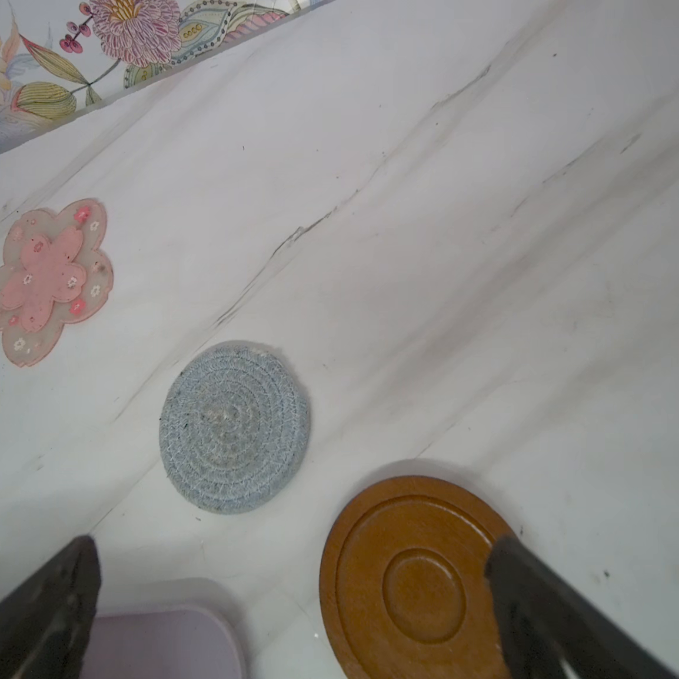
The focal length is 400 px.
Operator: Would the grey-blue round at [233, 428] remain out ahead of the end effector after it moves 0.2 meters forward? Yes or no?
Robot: no
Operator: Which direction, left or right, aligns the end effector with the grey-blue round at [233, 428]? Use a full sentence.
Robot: The grey-blue round at [233, 428] lies to the gripper's left.
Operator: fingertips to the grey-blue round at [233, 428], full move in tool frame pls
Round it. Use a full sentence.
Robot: Using the gripper's own axes, the move from the fingertips to the grey-blue round at [233, 428] is 0.03 meters to the left, 0.09 meters down and 0.15 meters forward.
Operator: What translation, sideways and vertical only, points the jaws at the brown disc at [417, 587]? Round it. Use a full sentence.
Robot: Relative to where the gripper currently aims, the brown disc at [417, 587] lies 0.07 meters to the right and 0.12 meters down.
